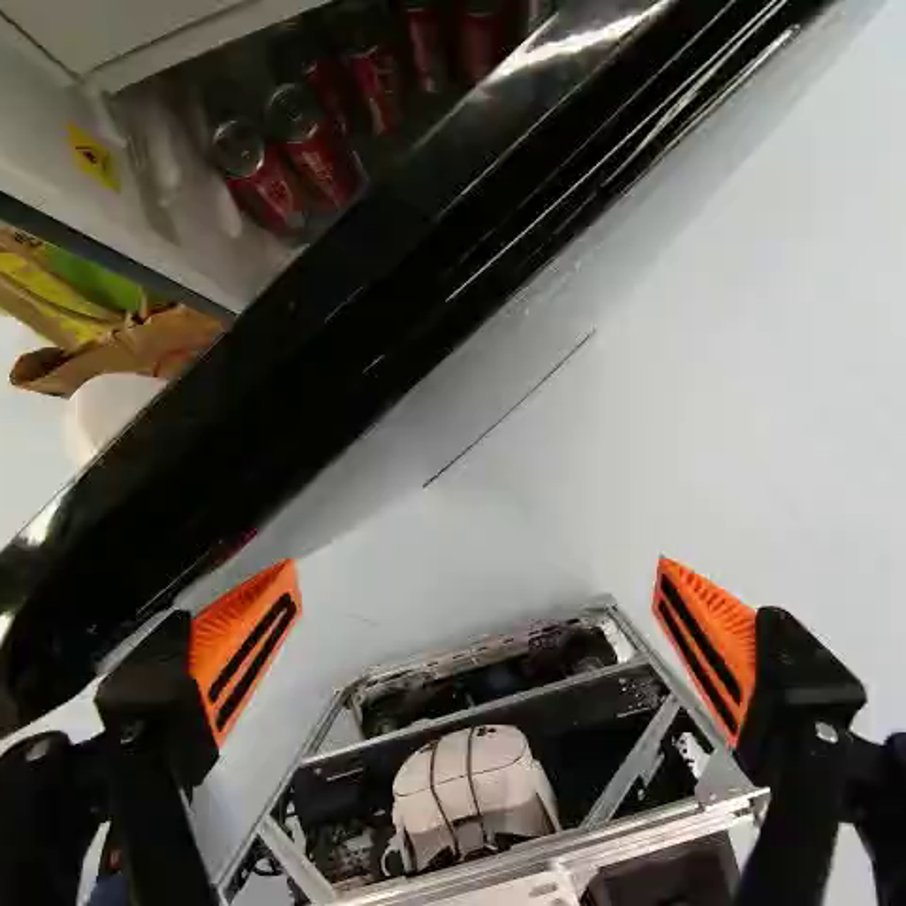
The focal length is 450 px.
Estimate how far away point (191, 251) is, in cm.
33.3
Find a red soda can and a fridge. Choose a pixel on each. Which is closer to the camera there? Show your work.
Red soda can: at (316, 151), depth ≈ 40.5 cm
Fridge: at (89, 168), depth ≈ 24.5 cm
Comparison: 24.5 < 40.5
Closer to the camera: fridge
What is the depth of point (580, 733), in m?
0.585
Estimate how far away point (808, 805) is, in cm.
9.0
